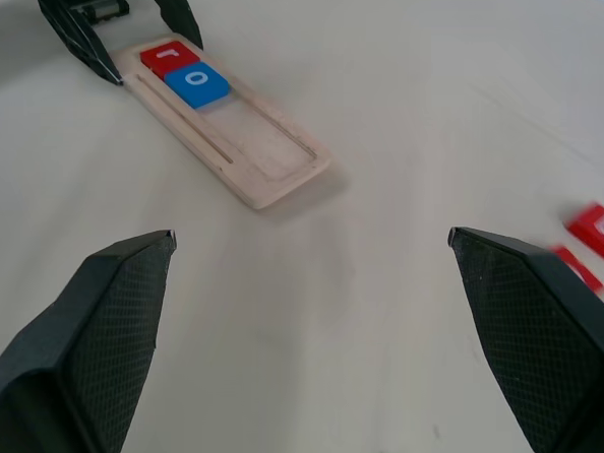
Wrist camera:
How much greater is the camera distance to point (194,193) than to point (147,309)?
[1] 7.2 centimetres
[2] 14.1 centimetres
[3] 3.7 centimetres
2
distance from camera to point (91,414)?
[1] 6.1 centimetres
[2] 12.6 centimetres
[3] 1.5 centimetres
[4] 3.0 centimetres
1
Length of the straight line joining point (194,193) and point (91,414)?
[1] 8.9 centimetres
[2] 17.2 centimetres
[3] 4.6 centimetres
2
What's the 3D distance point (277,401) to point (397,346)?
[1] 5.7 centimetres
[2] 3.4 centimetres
1
